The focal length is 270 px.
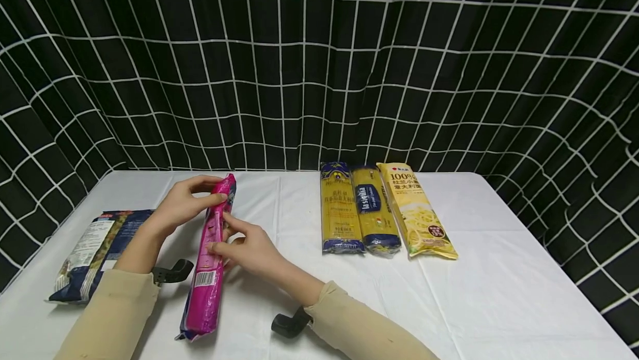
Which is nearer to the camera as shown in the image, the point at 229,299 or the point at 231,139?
the point at 229,299

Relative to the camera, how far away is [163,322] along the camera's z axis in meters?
0.408

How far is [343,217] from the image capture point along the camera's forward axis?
573 mm

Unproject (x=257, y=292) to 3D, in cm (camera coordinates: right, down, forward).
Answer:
(-10.7, 21.7, 46.1)

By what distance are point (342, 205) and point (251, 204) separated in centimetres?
21.4

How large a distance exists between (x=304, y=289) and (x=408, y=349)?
0.148 meters

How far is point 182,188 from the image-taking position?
0.435m

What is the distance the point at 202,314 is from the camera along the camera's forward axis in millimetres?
362

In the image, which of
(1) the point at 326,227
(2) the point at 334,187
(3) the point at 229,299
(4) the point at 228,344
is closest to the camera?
(4) the point at 228,344

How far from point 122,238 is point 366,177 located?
0.527 meters

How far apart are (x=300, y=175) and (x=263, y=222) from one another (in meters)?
0.192

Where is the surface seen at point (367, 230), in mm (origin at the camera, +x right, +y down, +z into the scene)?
(98, 114, 560)

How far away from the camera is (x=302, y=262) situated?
0.507 metres

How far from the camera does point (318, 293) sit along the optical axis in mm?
371

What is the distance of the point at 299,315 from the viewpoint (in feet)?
1.261

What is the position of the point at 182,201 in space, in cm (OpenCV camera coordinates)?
(-21.7, 3.8, 41.5)

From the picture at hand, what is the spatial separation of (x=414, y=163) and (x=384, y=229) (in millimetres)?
268

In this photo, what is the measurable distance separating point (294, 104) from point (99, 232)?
46.8cm

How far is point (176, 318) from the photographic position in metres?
0.414

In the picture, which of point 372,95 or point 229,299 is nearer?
point 229,299

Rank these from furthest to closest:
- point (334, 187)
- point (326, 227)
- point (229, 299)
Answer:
1. point (334, 187)
2. point (326, 227)
3. point (229, 299)

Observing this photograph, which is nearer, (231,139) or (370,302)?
(370,302)

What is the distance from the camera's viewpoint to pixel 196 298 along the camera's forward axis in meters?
0.384
